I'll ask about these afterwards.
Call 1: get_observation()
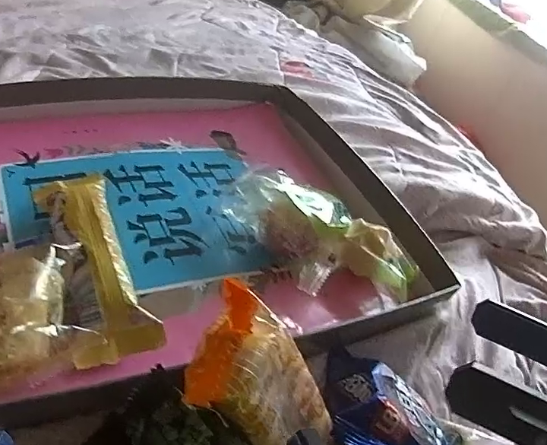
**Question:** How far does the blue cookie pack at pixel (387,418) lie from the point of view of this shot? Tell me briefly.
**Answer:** Estimated at 18.0 cm.

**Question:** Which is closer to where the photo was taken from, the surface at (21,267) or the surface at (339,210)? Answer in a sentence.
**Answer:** The nearer one is the surface at (21,267).

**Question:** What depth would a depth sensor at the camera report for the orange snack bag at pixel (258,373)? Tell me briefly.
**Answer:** 14.0 cm from the camera.

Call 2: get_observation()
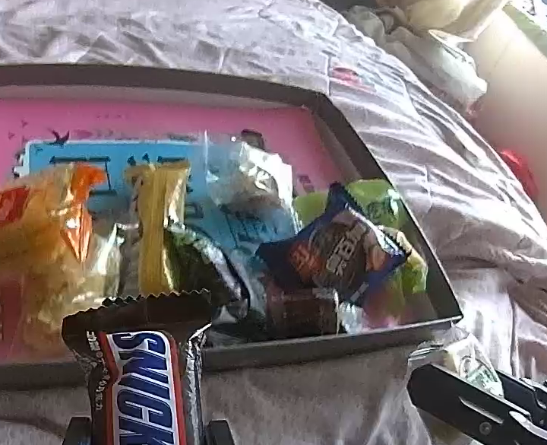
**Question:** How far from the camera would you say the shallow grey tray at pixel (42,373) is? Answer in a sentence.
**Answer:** Its depth is about 15.4 cm.

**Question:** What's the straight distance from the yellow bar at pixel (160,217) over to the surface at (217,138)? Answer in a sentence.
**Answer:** I'd say 12.8 cm.

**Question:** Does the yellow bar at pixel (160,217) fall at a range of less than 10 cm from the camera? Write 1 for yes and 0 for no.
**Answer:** 0

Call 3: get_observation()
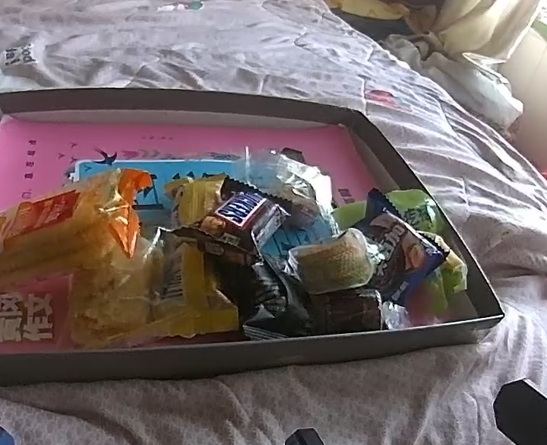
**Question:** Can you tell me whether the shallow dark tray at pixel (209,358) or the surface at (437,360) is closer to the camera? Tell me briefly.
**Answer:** The shallow dark tray at pixel (209,358), it seems.

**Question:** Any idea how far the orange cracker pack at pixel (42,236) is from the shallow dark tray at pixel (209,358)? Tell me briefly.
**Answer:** 8.9 cm

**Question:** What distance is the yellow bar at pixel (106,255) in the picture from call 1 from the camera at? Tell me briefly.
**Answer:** Looks like 19.4 cm.

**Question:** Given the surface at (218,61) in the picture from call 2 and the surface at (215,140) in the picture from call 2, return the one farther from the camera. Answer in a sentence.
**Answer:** The surface at (218,61) in the picture from call 2 sits farther back.

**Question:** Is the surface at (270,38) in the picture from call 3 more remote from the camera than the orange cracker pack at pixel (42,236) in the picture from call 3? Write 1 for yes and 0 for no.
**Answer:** 1

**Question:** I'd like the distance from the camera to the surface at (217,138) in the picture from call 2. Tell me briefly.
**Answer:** Approximately 34.0 cm.

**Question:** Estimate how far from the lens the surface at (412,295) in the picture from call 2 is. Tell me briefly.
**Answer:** Approximately 28.0 cm.

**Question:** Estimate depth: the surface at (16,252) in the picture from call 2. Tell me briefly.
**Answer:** Roughly 16.6 cm from the viewpoint.

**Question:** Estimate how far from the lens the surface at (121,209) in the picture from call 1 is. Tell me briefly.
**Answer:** 25.5 cm.

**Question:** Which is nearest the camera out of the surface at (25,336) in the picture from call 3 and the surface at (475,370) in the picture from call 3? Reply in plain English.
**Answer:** The surface at (25,336) in the picture from call 3, I think.

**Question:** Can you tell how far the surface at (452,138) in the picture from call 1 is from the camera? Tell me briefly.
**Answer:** Roughly 56.1 cm from the viewpoint.

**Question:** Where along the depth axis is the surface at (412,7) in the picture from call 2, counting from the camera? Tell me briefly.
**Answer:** Approximately 160.2 cm.

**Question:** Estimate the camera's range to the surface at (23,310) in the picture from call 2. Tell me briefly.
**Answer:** 17.2 cm, roughly.

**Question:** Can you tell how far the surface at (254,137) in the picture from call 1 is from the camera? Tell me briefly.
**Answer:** Maybe 36.3 cm.

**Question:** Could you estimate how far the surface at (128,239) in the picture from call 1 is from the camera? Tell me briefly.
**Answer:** Estimated at 24.0 cm.

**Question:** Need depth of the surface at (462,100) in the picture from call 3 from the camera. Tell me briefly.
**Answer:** Estimated at 141.6 cm.

